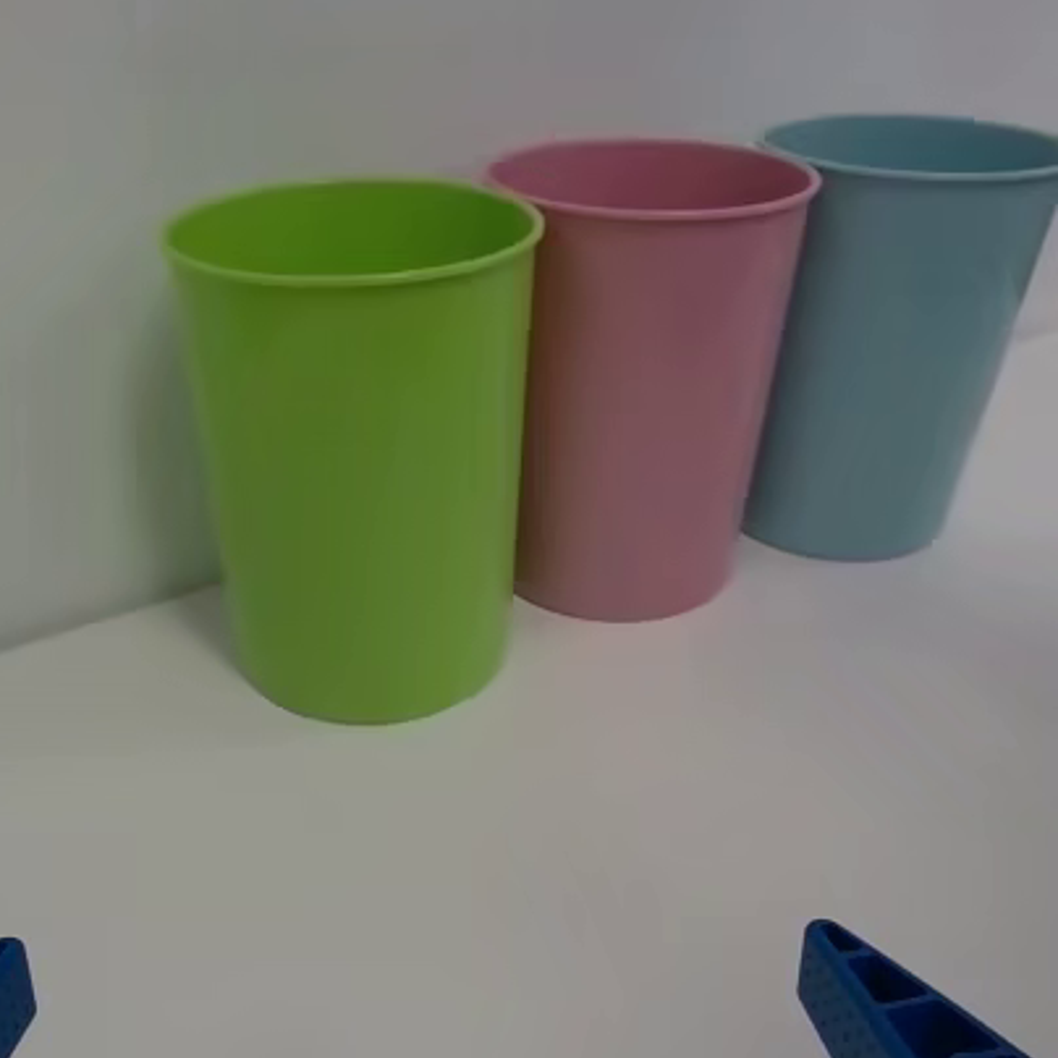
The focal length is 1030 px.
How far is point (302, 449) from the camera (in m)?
0.431
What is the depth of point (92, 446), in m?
0.548
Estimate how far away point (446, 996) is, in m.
0.390
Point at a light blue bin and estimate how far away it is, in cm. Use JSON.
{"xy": [912, 284], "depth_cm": 54.2}
